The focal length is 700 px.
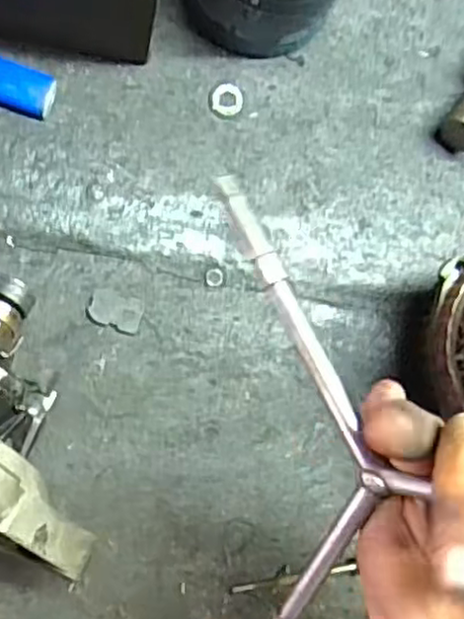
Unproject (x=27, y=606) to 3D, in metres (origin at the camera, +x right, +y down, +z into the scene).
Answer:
(-0.113, 0.164, 0.367)

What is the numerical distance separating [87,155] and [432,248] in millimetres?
214

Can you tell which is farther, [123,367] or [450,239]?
[450,239]

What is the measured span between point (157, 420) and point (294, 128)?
7.61 inches

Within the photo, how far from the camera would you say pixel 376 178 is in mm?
438

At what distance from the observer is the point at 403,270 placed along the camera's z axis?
0.43 m

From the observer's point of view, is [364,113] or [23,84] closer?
[23,84]

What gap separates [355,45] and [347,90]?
30 mm

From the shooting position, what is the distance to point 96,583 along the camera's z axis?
374 mm

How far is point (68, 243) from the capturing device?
0.40m

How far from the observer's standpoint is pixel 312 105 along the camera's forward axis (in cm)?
43.7

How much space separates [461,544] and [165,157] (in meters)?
0.28

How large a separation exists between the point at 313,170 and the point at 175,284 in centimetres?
11.0

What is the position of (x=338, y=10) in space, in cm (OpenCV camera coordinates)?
(6.4, -18.4, 45.1)

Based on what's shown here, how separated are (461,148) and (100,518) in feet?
1.00

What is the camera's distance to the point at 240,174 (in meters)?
0.42

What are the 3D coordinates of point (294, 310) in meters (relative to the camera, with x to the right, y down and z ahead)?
(0.024, 0.001, 0.272)

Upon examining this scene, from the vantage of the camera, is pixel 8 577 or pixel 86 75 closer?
pixel 8 577

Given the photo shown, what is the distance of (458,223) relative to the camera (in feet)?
1.45

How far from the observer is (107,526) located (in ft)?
1.24

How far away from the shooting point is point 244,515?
15.48 inches
